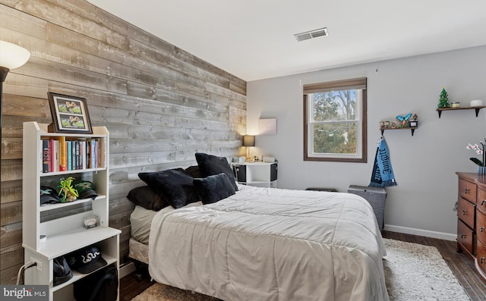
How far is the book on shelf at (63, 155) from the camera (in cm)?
162.8
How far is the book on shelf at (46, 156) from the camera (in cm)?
154.2
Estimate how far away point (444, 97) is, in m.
3.090
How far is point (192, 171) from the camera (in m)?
2.967
